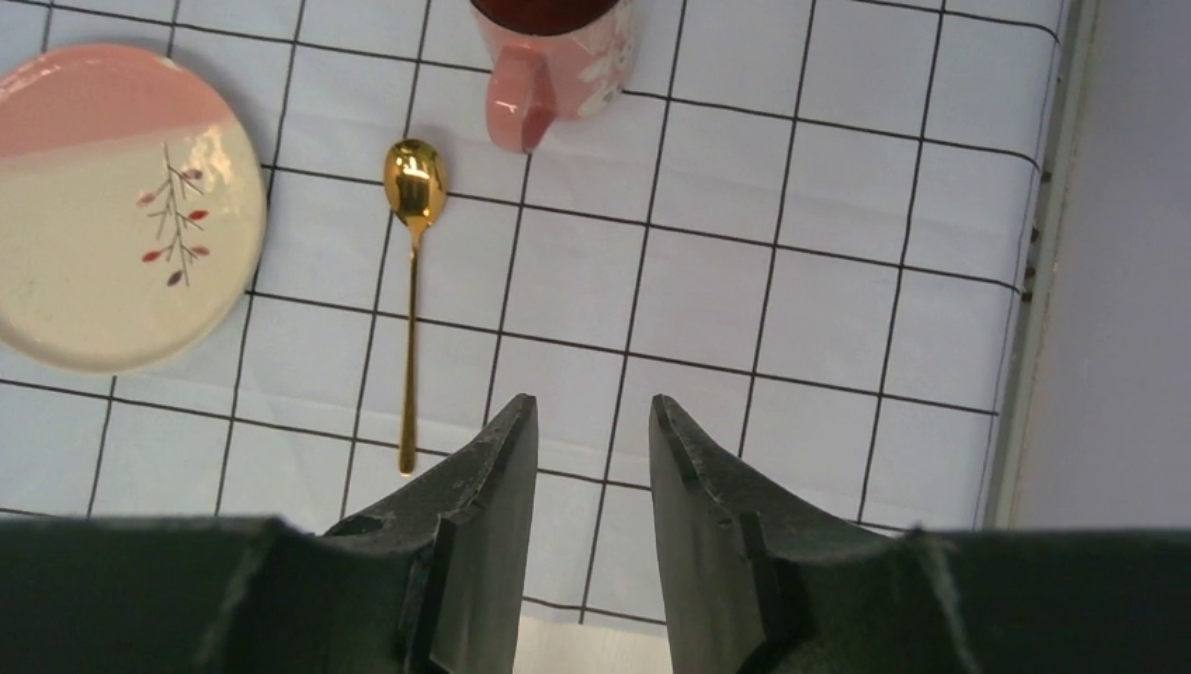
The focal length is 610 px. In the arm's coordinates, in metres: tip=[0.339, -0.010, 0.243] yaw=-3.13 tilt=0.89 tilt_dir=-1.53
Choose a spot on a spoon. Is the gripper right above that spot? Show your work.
Spoon: at (415, 169)
Where the gripper would land: (608, 362)
Gap right in the image: about -0.117 m
Gap up in the image: about 0.116 m
Image right, in the arm's axes = (cos(yaw), sin(yaw)) = (cos(-3.13), sin(-3.13)) = (-1.000, -0.012)
Image up, in the arm's axes = (-sin(yaw), cos(yaw)) = (0.012, -1.000)
Move = gap right * image right + gap up * image up = -0.117 * (-1.000, -0.012) + 0.116 * (0.012, -1.000) = (0.118, -0.115) m
Goal = tip + move = (0.339, -0.010) + (0.118, -0.115) = (0.457, -0.125) m
Distance to move = sqrt(0.118^2 + (-0.115)^2) = 0.165 m
Lined up (within 0.02 m)? 0.165 >= 0.02, so no
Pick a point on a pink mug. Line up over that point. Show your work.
Pink mug: at (559, 41)
Where the gripper would land: (608, 362)
Gap right in the image: about -0.021 m
Gap up in the image: about 0.151 m
Image right, in the arm's axes = (cos(yaw), sin(yaw)) = (cos(-3.13), sin(-3.13)) = (-1.000, -0.012)
Image up, in the arm's axes = (-sin(yaw), cos(yaw)) = (0.012, -1.000)
Move = gap right * image right + gap up * image up = -0.021 * (-1.000, -0.012) + 0.151 * (0.012, -1.000) = (0.023, -0.151) m
Goal = tip + move = (0.339, -0.010) + (0.023, -0.151) = (0.362, -0.161) m
Distance to move = sqrt(0.023^2 + (-0.151)^2) = 0.153 m
Lined up to begin with (within 0.02 m)? 0.153 >= 0.02, so no
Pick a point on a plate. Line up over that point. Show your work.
Plate: at (129, 169)
Where the gripper would land: (608, 362)
Gap right in the image: about -0.309 m
Gap up in the image: about 0.123 m
Image right, in the arm's axes = (cos(yaw), sin(yaw)) = (cos(-3.13), sin(-3.13)) = (-1.000, -0.012)
Image up, in the arm's axes = (-sin(yaw), cos(yaw)) = (0.012, -1.000)
Move = gap right * image right + gap up * image up = -0.309 * (-1.000, -0.012) + 0.123 * (0.012, -1.000) = (0.310, -0.119) m
Goal = tip + move = (0.339, -0.010) + (0.310, -0.119) = (0.649, -0.129) m
Distance to move = sqrt(0.310^2 + (-0.119)^2) = 0.332 m
Lined up to begin with (within 0.02 m)? 0.332 >= 0.02, so no
